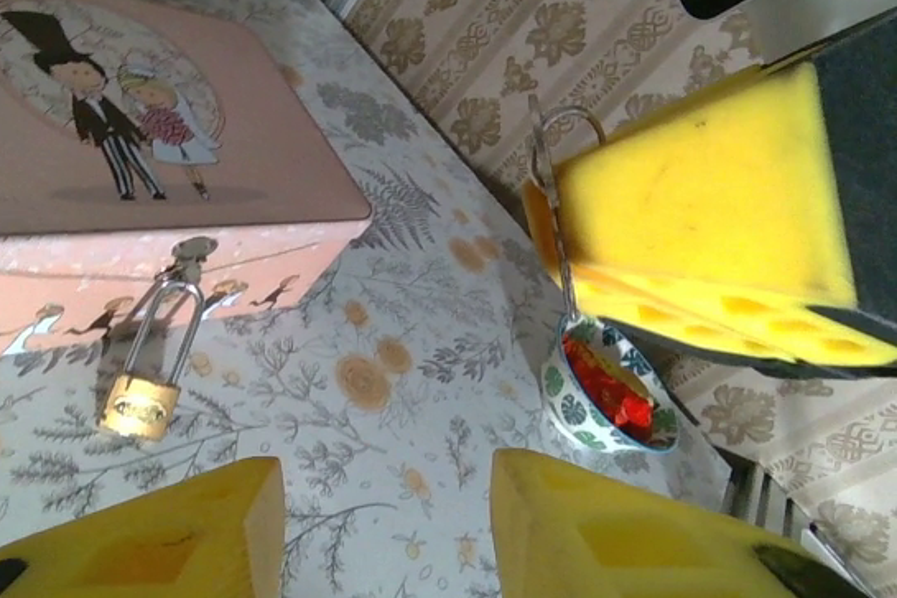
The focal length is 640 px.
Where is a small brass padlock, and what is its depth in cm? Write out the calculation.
Pixel: (142, 404)
Opposite edges: (128, 436), (204, 238)
Size in pixels = √((204 − 128)² + (436 − 238)²) = 212 px
Real size ≈ 9.4 cm
Depth = focal length × real size ÷ size in pixels = 640 × 9.4 ÷ 212 = 28.4 cm
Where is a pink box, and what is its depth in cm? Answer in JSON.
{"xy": [25, 109], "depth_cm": 26.5}
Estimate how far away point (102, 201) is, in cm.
25.8
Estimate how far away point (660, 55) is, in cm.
63.5
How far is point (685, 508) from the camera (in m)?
0.072
